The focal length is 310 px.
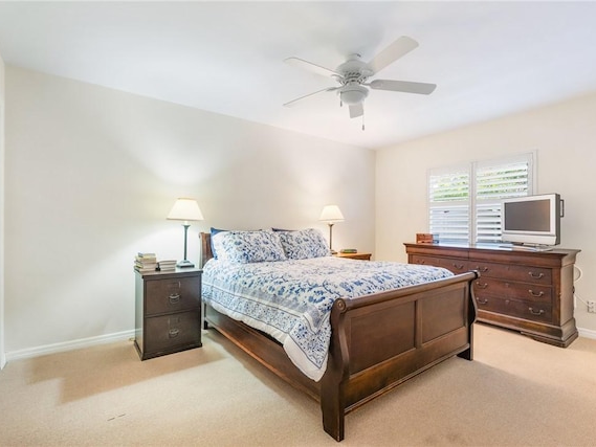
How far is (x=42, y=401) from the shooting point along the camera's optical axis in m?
1.98

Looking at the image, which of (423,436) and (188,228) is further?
(188,228)

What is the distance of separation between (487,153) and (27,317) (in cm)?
537

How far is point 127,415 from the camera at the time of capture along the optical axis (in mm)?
1869

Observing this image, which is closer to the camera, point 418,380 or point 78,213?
point 418,380

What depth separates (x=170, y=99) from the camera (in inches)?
131

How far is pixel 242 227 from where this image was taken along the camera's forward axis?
3.92m

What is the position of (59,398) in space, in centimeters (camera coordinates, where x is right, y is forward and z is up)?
(-160, 202, -117)

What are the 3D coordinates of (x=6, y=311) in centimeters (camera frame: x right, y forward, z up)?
(-248, 256, -75)

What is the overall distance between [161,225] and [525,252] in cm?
383

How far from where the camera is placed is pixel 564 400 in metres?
2.11

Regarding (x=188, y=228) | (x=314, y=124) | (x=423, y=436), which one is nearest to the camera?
(x=423, y=436)

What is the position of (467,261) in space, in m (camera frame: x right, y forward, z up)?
(2.01, 3.72, -0.45)

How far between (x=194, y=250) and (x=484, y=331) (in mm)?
3373

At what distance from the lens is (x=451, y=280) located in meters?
2.49

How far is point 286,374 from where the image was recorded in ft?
6.78

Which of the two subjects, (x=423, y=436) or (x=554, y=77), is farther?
(x=554, y=77)

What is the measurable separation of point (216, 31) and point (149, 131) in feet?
5.06

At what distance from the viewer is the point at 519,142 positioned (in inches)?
151

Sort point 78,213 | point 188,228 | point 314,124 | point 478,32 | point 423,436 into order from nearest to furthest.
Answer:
point 423,436, point 478,32, point 78,213, point 188,228, point 314,124

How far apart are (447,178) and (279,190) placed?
2.48 metres

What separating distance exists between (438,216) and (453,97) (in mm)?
1876

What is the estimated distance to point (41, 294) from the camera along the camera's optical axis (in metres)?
2.70
